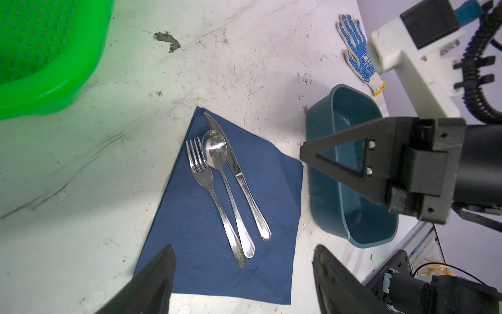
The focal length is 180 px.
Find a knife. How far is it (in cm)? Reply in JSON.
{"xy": [263, 229], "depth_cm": 25.2}
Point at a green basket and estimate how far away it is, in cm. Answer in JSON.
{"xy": [53, 33], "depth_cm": 17.5}
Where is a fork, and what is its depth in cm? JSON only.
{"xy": [201, 170], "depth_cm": 22.6}
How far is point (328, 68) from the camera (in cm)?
40.6
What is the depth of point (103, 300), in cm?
16.5
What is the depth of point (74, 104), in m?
0.18
